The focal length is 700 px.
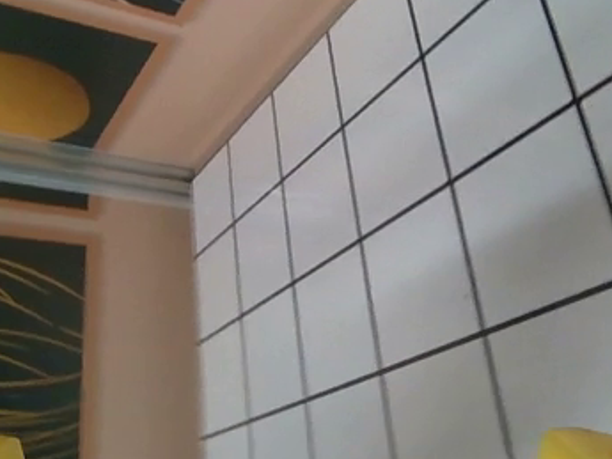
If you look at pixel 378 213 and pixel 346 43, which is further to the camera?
pixel 346 43

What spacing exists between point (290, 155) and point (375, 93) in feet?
0.423

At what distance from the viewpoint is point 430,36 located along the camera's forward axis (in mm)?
493

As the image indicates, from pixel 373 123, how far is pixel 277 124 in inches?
6.16

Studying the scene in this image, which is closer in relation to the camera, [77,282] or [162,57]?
[162,57]

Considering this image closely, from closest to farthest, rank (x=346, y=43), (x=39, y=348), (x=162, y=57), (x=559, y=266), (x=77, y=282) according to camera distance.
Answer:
(x=559, y=266) < (x=346, y=43) < (x=162, y=57) < (x=39, y=348) < (x=77, y=282)

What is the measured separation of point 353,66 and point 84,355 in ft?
1.431

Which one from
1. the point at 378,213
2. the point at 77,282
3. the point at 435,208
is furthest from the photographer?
the point at 77,282

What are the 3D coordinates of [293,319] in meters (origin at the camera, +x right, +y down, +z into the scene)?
(-0.011, 0.077, 0.603)

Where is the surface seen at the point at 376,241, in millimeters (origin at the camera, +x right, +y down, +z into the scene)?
(51, 9, 517)

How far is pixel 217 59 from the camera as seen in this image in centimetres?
69.0

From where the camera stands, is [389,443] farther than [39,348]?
No

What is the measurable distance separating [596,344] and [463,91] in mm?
184

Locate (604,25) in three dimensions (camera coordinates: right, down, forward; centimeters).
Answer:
(15.6, -10.7, 37.3)

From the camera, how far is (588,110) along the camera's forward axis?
1.232 feet

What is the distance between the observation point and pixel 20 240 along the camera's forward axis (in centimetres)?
77.2

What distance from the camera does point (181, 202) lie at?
2.933 feet

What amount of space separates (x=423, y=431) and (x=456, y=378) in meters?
0.046

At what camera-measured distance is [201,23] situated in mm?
640

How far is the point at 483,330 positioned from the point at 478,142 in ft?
0.380

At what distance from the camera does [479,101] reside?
17.52 inches

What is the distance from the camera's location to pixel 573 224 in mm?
376

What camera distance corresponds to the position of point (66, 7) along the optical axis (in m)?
0.601
